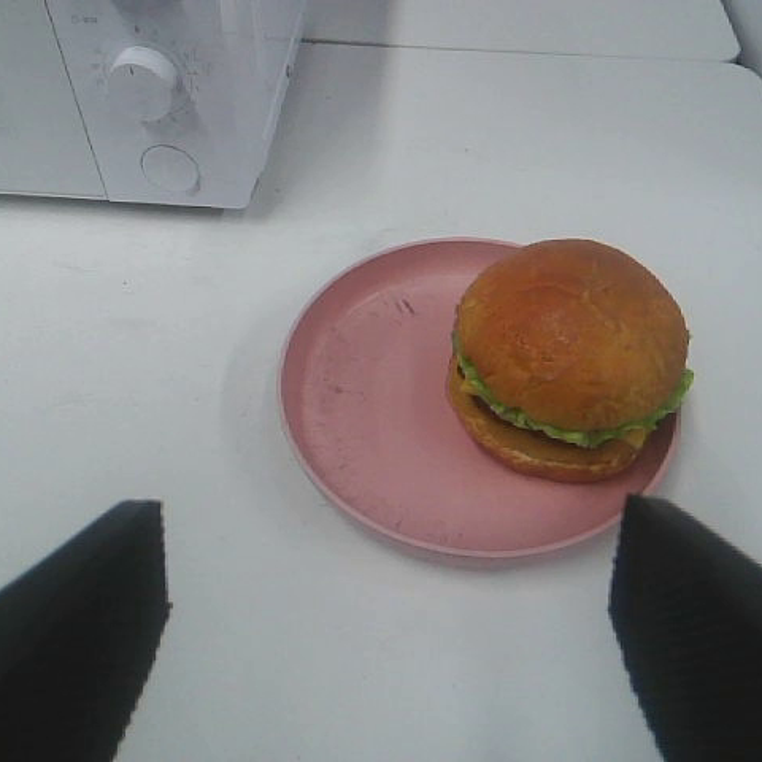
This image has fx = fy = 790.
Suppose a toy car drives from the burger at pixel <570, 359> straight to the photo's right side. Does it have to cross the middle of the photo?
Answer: No.
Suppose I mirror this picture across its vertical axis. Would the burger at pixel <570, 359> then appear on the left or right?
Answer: Left.
